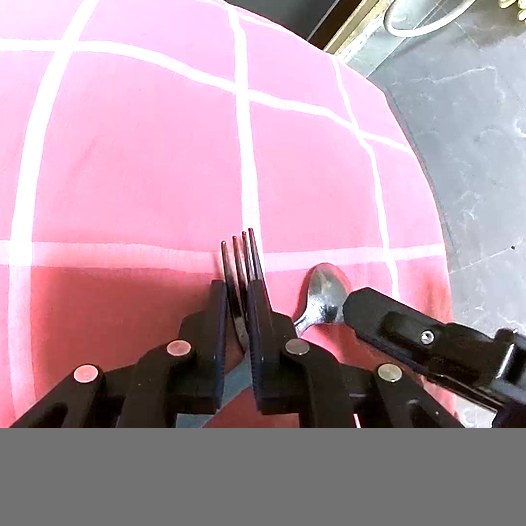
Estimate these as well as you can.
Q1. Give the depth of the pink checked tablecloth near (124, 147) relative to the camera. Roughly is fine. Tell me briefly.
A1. I'd say 12 cm.

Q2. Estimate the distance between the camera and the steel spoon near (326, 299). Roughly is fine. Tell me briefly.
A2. It's 14 cm away.

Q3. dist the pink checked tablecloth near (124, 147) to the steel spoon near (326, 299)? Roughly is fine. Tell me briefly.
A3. Around 12 cm, point to point.

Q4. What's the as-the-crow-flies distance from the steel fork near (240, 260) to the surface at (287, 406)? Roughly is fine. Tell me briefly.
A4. That's roughly 7 cm.

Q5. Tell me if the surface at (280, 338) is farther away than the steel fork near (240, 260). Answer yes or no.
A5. no

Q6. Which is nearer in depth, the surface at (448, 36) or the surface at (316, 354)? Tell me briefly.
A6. It looks like the surface at (316, 354) is nearer.

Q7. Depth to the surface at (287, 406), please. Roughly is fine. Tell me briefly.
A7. 7 cm, roughly.

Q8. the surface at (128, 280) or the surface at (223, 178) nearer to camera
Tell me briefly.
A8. The surface at (128, 280) is nearer.

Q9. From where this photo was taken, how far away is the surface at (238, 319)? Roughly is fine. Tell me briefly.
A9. 12 cm or so.

